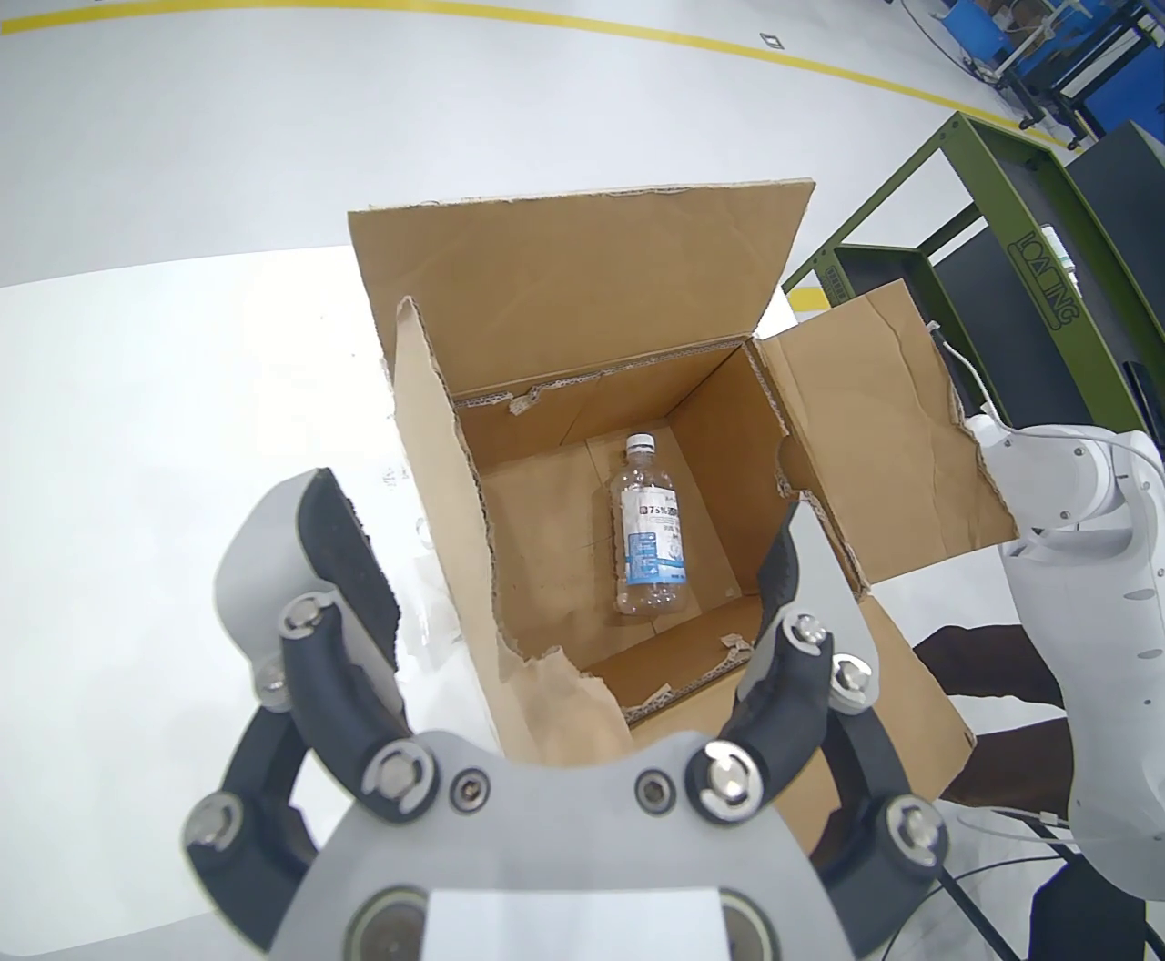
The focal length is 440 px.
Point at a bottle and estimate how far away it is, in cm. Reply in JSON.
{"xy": [649, 549], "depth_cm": 39.6}
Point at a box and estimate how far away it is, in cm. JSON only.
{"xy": [548, 328], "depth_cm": 28.3}
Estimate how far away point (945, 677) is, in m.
0.93
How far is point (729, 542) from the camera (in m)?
0.48
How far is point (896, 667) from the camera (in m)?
0.30
